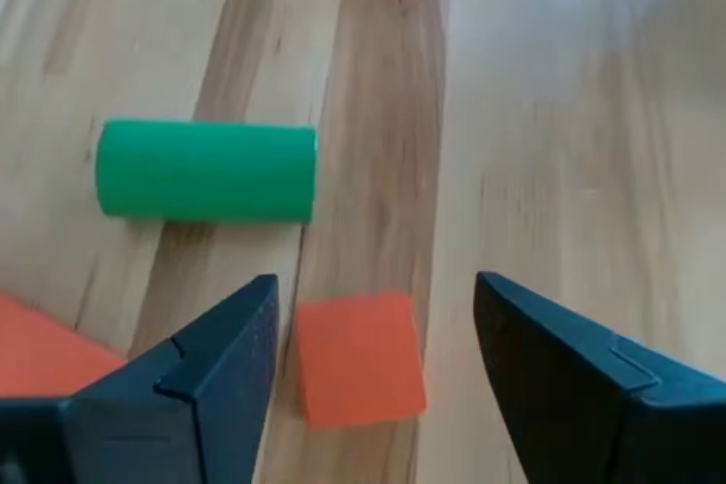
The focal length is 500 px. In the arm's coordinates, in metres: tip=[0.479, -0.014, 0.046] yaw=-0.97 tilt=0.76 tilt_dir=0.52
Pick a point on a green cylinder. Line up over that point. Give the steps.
Green cylinder: at (205, 170)
Going straight down, the gripper lands at: (366, 314)
Offset right in the picture ≈ -0.045 m
Offset up in the picture ≈ 0.041 m
Picture right, in the arm's axes = (cos(yaw), sin(yaw)) = (cos(-0.97), sin(-0.97)) = (0.565, -0.825)
Picture up, in the arm's axes = (-sin(yaw), cos(yaw)) = (0.825, 0.565)
Move = offset right * picture right + offset up * picture up = -0.045 * (0.565, -0.825) + 0.041 * (0.825, 0.565) = (0.008, 0.060) m
Target = tip + move = (0.479, -0.014) + (0.008, 0.060) = (0.487, 0.046) m
Distance to move = sqrt(0.008^2 + 0.060^2) = 0.061 m
Lined up before moving (within 0.02 m)? 0.061 >= 0.02, so no
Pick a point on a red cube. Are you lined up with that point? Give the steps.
Red cube: at (361, 358)
Going straight down, the gripper lands at: (366, 314)
Offset right in the picture ≈ -0.002 m
Offset up in the picture ≈ -0.011 m
Picture right, in the arm's axes = (cos(yaw), sin(yaw)) = (cos(-0.97), sin(-0.97)) = (0.565, -0.825)
Picture up, in the arm's axes = (-sin(yaw), cos(yaw)) = (0.825, 0.565)
Move = offset right * picture right + offset up * picture up = -0.002 * (0.565, -0.825) + (-0.011) * (0.825, 0.565) = (-0.010, -0.005) m
Target = tip + move = (0.479, -0.014) + (-0.010, -0.005) = (0.469, -0.019) m
Distance to move = sqrt((-0.010)^2 + (-0.005)^2) = 0.011 m
Lined up (within 0.02 m)? 0.011 < 0.02, so yes
